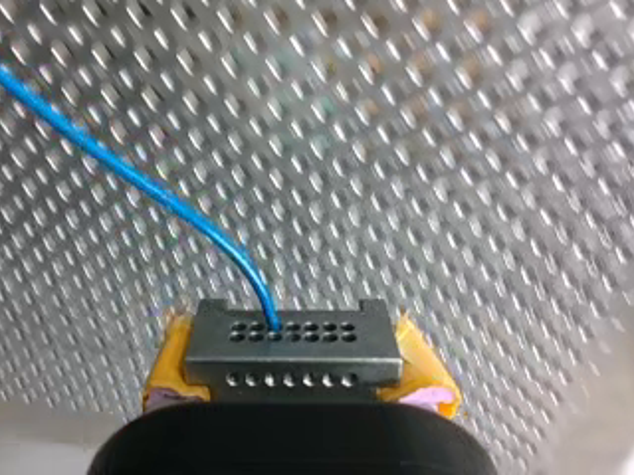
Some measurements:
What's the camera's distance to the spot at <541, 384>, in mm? 372 mm
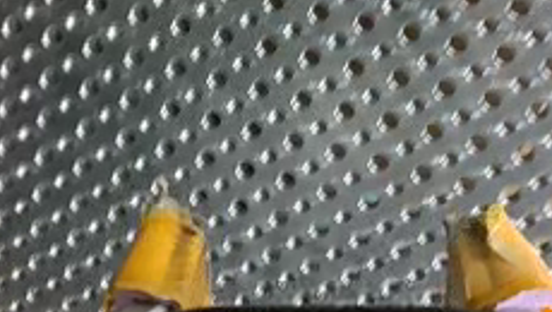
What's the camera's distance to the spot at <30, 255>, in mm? 389 mm
